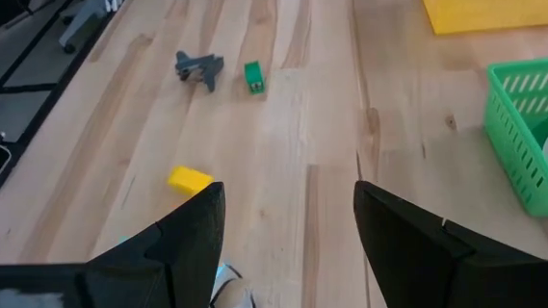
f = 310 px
Depth estimate for the surface at x=467, y=254, please. Report lengths in mm. Return JSON.
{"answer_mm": 64}
Which is nearer to the camera, would you say: the surface at x=513, y=243 or the surface at x=194, y=160? Return JSON.
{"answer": "surface at x=513, y=243"}
Which lies at the greater depth: the surface at x=52, y=4 or the surface at x=439, y=140? Return JSON.
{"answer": "surface at x=52, y=4"}
How far is the surface at x=214, y=64 from where the picture was taken? Report lengths in mm. Return JSON.
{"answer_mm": 357}
From this vantage point, how far off is the surface at x=447, y=26? Report lengths in mm. Return JSON.
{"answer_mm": 335}
How far off is the surface at x=447, y=26 from the surface at x=52, y=4? Report lengths in mm. Return JSON.
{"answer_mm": 3120}
